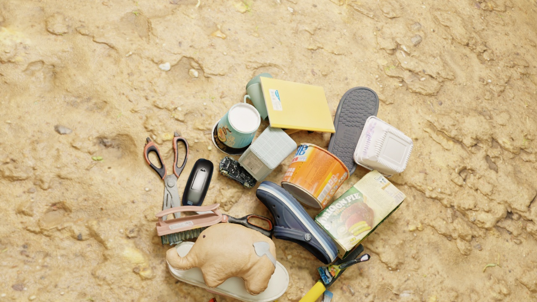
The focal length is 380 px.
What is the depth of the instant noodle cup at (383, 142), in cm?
104.5
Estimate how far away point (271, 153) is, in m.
0.902
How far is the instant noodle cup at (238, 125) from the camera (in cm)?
94.6
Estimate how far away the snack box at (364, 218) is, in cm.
98.5
